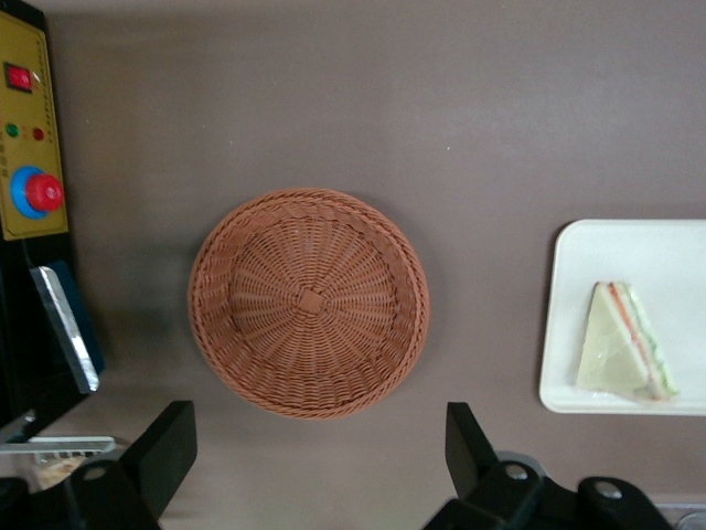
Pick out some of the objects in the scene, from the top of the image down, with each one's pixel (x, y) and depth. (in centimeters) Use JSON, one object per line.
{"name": "yellow black control box", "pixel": [32, 204], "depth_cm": 47.4}
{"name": "white rectangular tray", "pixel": [665, 261], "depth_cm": 54.0}
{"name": "brown wicker basket", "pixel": [305, 303], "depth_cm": 55.8}
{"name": "sandwich", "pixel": [621, 353], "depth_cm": 56.5}
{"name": "clear plastic container", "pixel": [43, 463], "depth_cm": 61.9}

